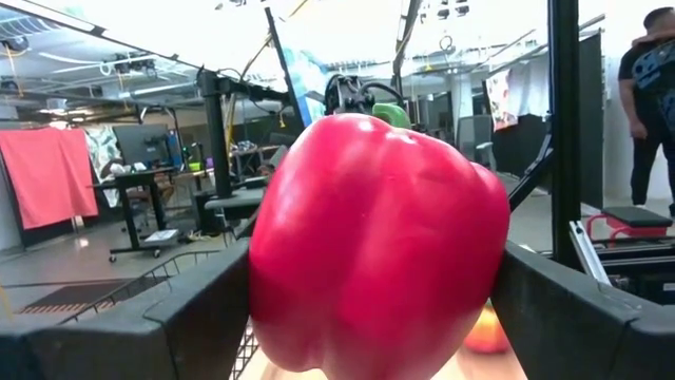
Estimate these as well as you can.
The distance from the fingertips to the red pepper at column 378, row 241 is 27 mm.
